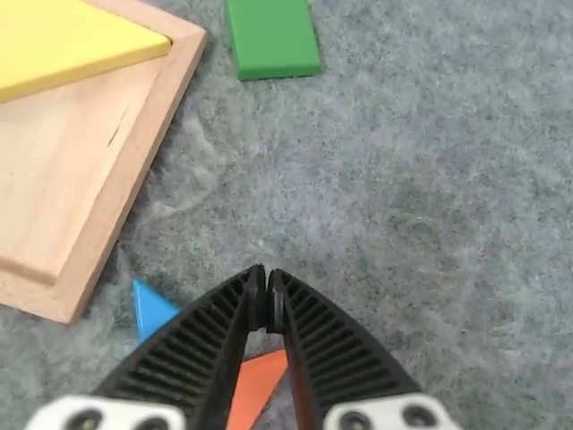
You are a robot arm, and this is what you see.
- the tray at (135, 184)-to-point at (551, 80) depth gap: 57 millimeters.
- the point at (320, 136) distance from viewpoint: 175 millimeters.
- depth reading for the point at (457, 167): 185 millimeters.
- depth to the point at (526, 62): 205 millimeters.
